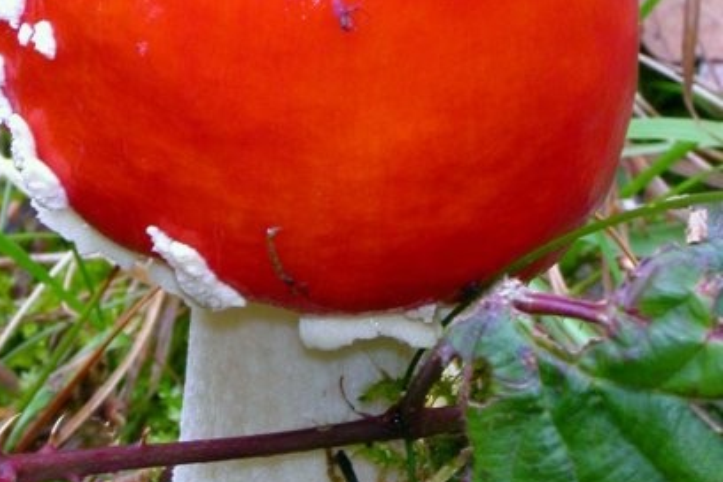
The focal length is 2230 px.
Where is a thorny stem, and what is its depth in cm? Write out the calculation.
Position in the image: (562, 307)
Edge pixels: (511, 298), (608, 314)
Size in the image = √((608 − 511)² + (314 − 298)²) = 98 px
Actual size ≈ 1.0 cm
Distance from the camera = focal length × actual size ÷ size in the image = 2230 × 1.0 ÷ 98 = 22.8 cm
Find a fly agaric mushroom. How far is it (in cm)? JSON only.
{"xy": [310, 29], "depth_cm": 23.0}
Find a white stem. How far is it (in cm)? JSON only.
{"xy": [270, 401], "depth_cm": 28.4}
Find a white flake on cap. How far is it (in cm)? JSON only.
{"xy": [46, 178], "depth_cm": 24.9}
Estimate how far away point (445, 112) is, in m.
0.233
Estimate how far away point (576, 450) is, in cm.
22.4
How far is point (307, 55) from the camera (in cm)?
23.1
